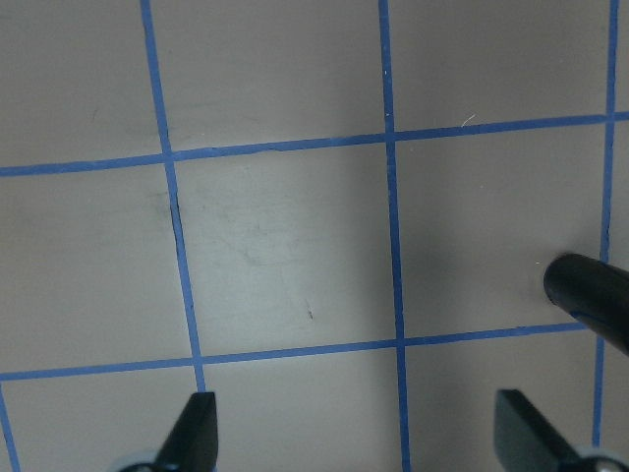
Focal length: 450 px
what depth is point (58, 360) at
(Unit: cm) Round it. Spell it out.
Answer: fifty-three centimetres
What is the direct line distance between point (58, 360) and point (523, 313)? (Unit: cm) Round it. Spell it out.
Answer: fifty-five centimetres
Point (375, 164) — depth? (Unit: cm) Round it. Spell it out.
Answer: fifty centimetres
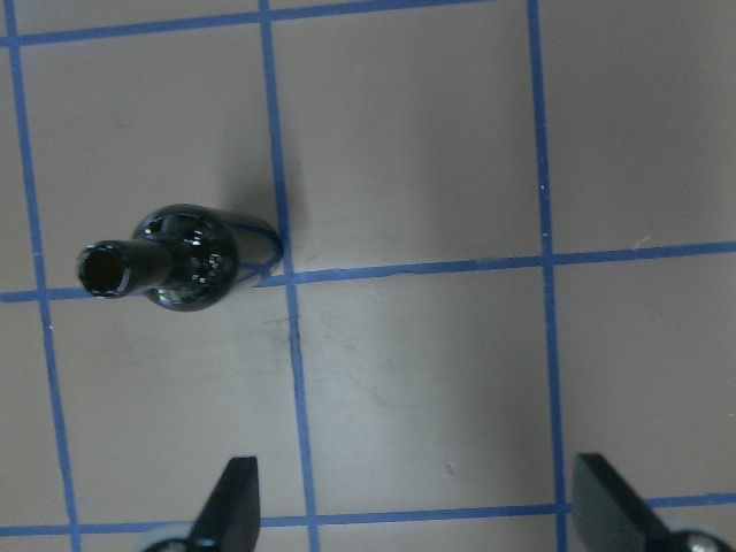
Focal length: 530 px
what depth is point (351, 105) at
(Unit: cm) Round it. Spell it out.
Answer: forty-nine centimetres
What is the direct line distance between point (369, 222) and point (351, 105)? (Unit: cm) Round it. Spell it out.
Answer: eleven centimetres
Point (156, 372) — depth? (Unit: cm) Round it. Spell it out.
Answer: fifty-two centimetres
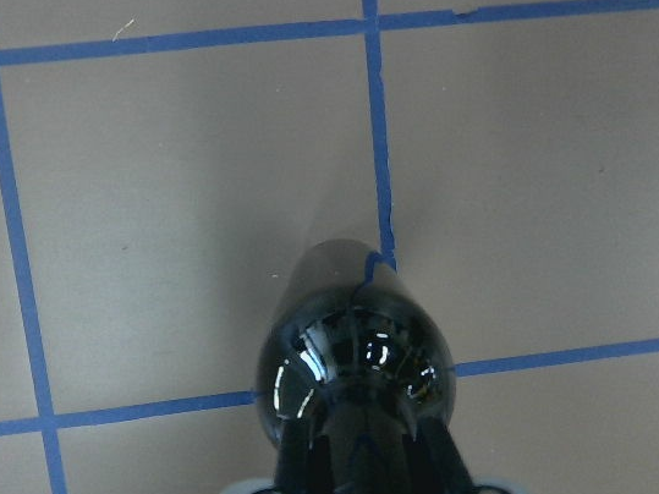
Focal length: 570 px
what depth is point (429, 256) at
(Unit: cm) Round it. Spell it out.
Answer: thirty-nine centimetres
What is the direct line distance between point (613, 286) and point (521, 287)? (Unit: cm) Round it. Spell it out.
Answer: seven centimetres
Point (325, 147) — depth? (Unit: cm) Round it. Spell it out.
Answer: thirty-seven centimetres
